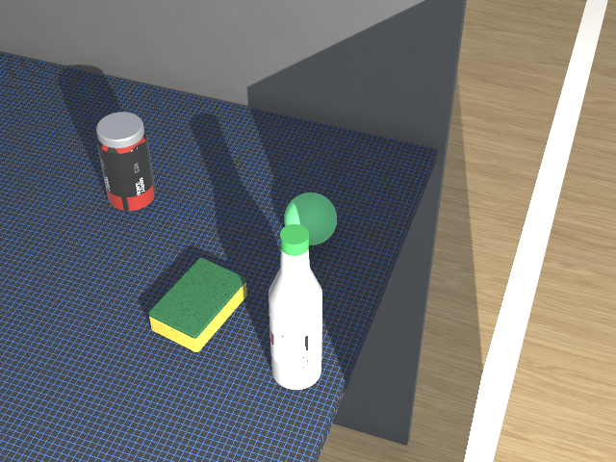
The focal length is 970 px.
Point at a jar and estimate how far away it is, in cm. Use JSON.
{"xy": [125, 161], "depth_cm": 129.6}
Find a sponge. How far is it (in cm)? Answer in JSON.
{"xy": [198, 304], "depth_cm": 120.2}
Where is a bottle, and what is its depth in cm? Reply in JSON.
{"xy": [295, 314], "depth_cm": 105.4}
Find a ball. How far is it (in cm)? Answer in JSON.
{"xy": [312, 216], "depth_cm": 127.0}
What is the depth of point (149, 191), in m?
1.36
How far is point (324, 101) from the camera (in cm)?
148.7
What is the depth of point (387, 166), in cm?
143.3
